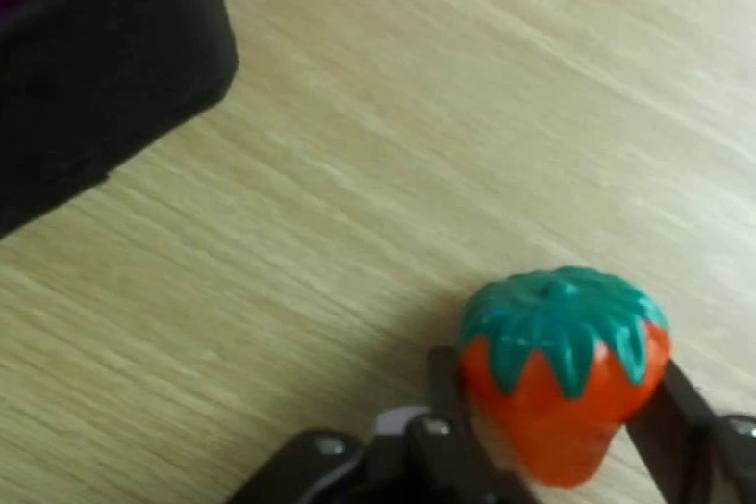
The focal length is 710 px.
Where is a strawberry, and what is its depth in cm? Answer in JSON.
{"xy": [565, 384], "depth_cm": 13.8}
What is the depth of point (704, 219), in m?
0.187
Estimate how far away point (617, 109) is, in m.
0.184
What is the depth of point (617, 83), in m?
0.185
